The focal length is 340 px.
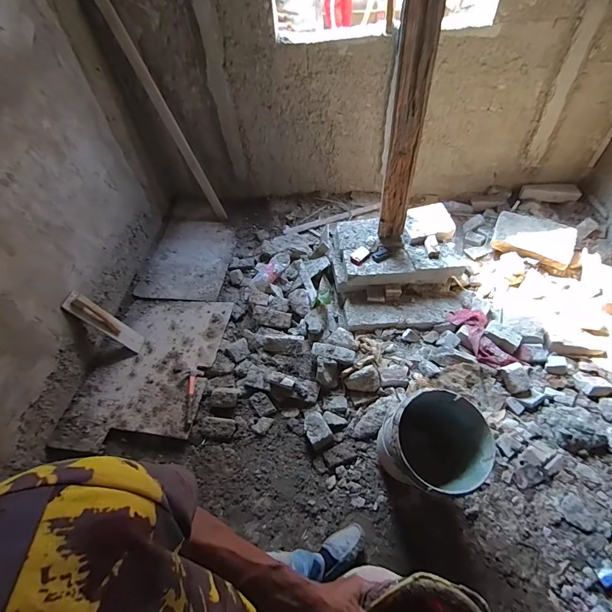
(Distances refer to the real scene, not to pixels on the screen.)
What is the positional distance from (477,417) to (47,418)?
1651 millimetres

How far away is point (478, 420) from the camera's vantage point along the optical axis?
1103mm

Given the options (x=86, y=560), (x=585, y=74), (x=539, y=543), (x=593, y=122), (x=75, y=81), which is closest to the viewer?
(x=86, y=560)

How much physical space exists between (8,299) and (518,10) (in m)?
2.462

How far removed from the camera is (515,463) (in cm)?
130.3

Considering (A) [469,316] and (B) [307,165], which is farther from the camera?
(B) [307,165]

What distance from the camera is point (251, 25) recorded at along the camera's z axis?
1.599m

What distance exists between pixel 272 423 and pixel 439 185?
1757mm

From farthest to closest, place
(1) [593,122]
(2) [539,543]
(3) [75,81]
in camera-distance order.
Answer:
(1) [593,122] > (3) [75,81] > (2) [539,543]

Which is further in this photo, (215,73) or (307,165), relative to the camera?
(307,165)

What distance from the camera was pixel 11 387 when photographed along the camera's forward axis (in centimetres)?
125.3

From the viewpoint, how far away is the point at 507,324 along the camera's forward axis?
1.675 meters

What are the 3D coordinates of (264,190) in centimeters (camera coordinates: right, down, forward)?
(-27.6, -77.7, 229.9)

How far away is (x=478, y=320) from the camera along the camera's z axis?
1.667m

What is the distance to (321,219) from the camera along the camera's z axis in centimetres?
218.9

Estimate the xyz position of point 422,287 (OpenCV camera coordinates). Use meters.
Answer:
(0.599, -0.093, 1.759)

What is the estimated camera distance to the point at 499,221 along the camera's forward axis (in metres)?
2.038

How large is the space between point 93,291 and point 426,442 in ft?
5.469

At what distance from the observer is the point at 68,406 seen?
59.49 inches

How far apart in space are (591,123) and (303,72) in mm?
1649

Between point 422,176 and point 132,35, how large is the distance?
1715mm

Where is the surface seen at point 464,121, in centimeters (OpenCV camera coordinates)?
(90.1, -105.2, 195.5)
